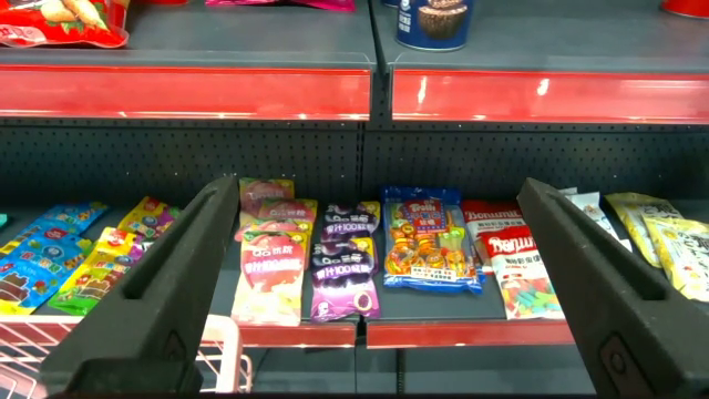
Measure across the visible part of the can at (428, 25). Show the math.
Physical size ≈ 6.2 cm
Opposite edges: (397, 25), (469, 25)
Size in pixels = 469 - 397 = 72 px
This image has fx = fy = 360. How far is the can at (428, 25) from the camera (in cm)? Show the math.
Depth = focal length · physical size / size in pixels = 360 · 6.2 / 72 = 31.0 cm
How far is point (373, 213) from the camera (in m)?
0.708
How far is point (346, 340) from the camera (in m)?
0.574
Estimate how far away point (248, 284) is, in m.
0.595
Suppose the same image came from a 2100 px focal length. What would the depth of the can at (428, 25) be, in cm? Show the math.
Depth = focal length · physical size / size in pixels = 2100 · 6.2 / 72 = 180.8 cm
